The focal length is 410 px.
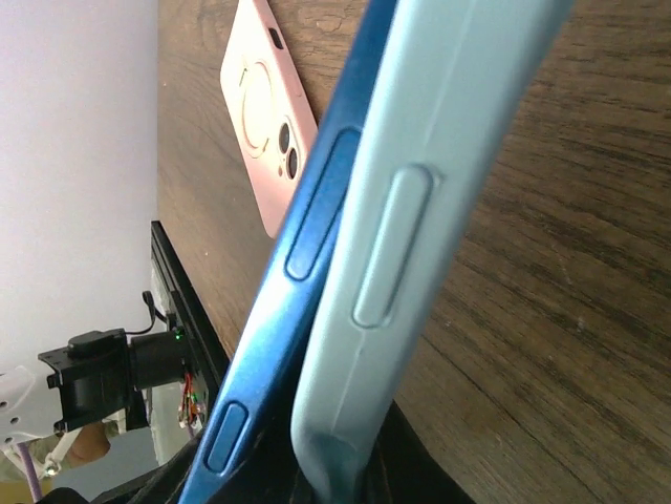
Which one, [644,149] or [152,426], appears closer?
[644,149]

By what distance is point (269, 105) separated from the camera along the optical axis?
0.768 ft

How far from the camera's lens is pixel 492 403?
13.5 cm

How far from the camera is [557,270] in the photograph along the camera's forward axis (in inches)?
4.46

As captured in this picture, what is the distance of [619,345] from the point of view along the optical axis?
0.332ft

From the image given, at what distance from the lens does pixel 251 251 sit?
31.2 centimetres

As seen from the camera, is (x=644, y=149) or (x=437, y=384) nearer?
(x=644, y=149)

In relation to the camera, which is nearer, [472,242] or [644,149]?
[644,149]

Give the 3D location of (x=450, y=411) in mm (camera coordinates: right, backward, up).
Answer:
(43, -151, -59)

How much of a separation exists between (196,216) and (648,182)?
1.359 ft

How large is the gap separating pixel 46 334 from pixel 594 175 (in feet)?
2.804

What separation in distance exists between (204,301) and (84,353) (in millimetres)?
132

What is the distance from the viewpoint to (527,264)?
121mm

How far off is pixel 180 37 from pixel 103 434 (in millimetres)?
1414

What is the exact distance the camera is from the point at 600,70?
0.329 feet

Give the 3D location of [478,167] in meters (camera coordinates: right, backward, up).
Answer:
(0.013, -0.038, 0.008)

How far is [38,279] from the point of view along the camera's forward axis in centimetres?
66.6

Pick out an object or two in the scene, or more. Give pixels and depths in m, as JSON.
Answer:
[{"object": "pale blue case", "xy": [419, 210], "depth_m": 0.039}]
